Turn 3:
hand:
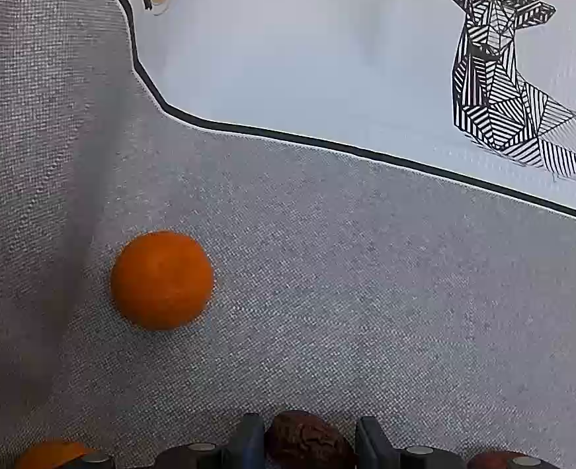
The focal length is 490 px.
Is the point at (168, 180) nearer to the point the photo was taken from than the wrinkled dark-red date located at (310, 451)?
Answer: No.
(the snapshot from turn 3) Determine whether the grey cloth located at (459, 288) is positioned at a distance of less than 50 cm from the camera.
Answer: Yes.
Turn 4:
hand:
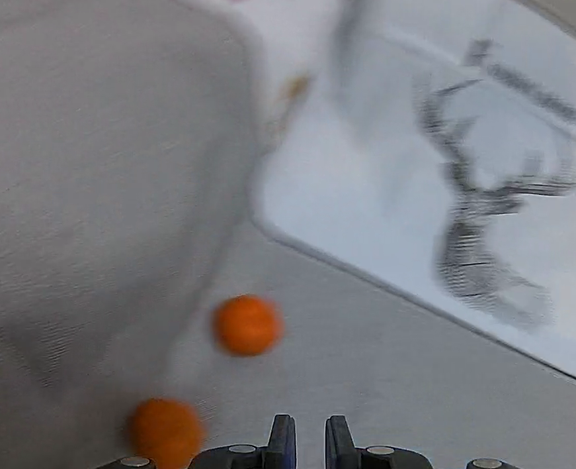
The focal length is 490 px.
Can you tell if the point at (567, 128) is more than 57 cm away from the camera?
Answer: No.
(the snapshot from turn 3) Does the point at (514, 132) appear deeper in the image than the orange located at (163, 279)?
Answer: Yes.
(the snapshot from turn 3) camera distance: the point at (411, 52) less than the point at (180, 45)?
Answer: No.
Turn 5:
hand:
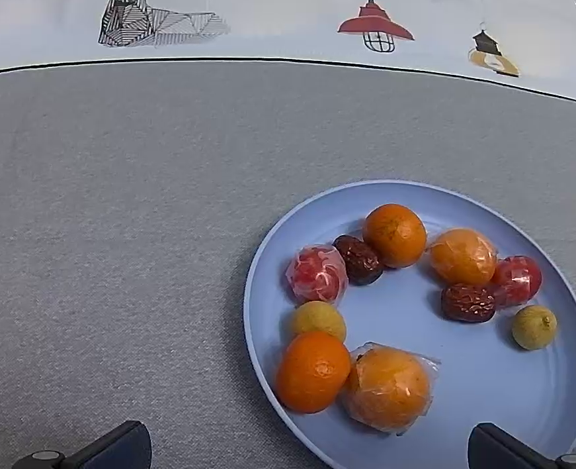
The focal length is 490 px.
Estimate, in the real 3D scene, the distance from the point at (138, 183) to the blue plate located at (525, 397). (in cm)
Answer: 27.9
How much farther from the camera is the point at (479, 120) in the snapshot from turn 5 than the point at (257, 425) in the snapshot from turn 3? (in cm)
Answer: 29.6
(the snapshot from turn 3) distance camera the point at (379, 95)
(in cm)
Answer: 26.6
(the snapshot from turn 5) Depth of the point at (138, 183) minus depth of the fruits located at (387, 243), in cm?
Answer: 4.6
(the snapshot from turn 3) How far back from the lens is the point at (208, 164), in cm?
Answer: 22.9
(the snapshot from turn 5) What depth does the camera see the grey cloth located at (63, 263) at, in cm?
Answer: 27.4
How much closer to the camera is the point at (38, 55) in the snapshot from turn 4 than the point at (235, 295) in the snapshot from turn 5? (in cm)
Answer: 11.4
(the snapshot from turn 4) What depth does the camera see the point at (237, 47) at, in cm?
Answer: 25.0
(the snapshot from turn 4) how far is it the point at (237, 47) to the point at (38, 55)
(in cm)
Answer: 11.6
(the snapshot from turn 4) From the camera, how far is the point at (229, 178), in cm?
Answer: 27.4
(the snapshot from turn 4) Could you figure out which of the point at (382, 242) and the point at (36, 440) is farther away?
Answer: point at (382, 242)
